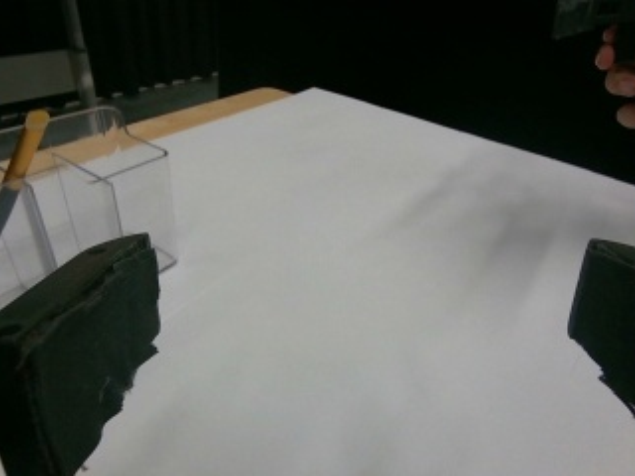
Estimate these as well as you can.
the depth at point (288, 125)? approx. 56.1 cm
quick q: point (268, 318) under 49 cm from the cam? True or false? true
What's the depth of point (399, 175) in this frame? approx. 47.3 cm
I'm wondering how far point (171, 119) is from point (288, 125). approx. 16.8 cm
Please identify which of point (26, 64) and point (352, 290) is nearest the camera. point (352, 290)
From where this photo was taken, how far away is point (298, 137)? approx. 53.2 cm
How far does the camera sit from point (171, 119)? approx. 59.5 cm
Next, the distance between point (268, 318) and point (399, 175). approx. 25.7 cm
